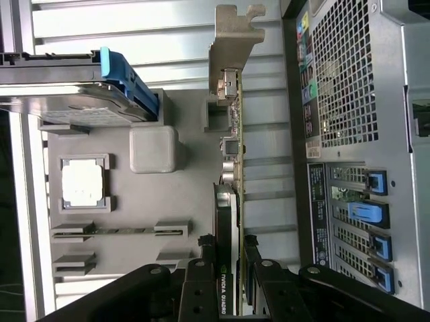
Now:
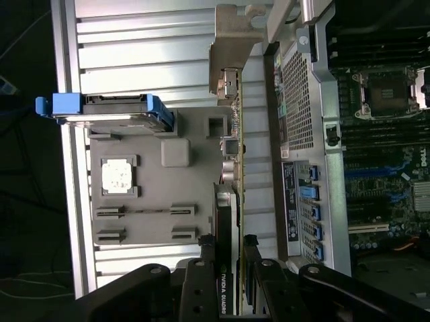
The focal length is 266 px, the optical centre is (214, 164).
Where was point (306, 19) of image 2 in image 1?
out of view
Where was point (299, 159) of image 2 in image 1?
[343, 159]
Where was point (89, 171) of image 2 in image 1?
[46, 175]
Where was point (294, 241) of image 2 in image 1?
hidden
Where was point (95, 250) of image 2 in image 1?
[55, 282]
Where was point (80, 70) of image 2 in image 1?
[35, 39]
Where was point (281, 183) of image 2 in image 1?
[307, 192]
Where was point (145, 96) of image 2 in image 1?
[99, 53]
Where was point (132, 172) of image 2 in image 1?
[103, 177]
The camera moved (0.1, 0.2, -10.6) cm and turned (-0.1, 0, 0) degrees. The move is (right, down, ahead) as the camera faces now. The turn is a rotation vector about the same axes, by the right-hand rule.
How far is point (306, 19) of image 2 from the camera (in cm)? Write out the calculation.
Match in image 1: out of view, so can't triangulate
Depth by eye ≈ 25.3 cm
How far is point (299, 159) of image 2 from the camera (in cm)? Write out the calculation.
Match in image 1: (343, 159)
Lens distortion: small
With the camera's turn undone = (343, 159) rotated by (0.1, 0, 0) degrees = (343, 159)
Parallax in x = 343 − 299 = 44 px
Pixels from centre = 343 − 214 = 129 px
Depth = (focal length × move right − pixels from centre × move ahead) ÷ parallax = (266 × 0.1 − 129 × (-10.6)) ÷ 44 = (26.6 − (-1367.4)) ÷ 44 = 1394 ÷ 44 = 31.7 cm
